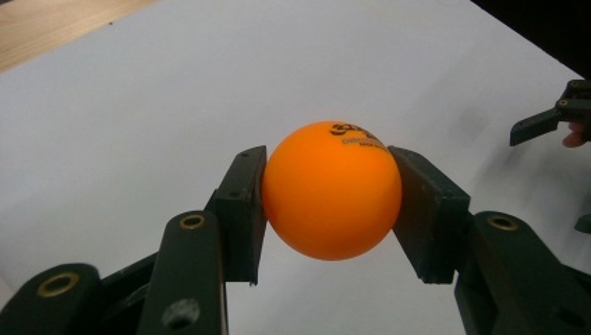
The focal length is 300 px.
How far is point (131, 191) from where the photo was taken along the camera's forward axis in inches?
9.38

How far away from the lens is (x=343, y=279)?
23.8cm

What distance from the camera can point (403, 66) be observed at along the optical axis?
13.67 inches

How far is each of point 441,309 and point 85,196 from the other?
294 millimetres

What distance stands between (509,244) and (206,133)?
0.246m

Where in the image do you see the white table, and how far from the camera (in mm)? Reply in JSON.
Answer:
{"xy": [140, 105], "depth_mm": 270}

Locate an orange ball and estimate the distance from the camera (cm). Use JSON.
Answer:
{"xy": [331, 190], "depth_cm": 7.9}

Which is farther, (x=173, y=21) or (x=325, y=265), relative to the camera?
(x=173, y=21)

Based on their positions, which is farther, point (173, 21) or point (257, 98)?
point (173, 21)

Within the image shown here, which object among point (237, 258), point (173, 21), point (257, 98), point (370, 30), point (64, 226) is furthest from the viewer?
point (370, 30)

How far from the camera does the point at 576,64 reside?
481 millimetres

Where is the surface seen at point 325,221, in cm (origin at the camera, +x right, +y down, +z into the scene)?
(0.8, 1.4, 7.9)

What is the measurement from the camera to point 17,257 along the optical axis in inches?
8.20

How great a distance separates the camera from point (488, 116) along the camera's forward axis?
338 mm

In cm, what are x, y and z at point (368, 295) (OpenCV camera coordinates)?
(5.7, 10.0, 23.7)

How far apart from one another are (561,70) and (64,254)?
22.45 inches

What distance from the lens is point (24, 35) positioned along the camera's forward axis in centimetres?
30.3

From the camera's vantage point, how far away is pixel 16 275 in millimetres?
204
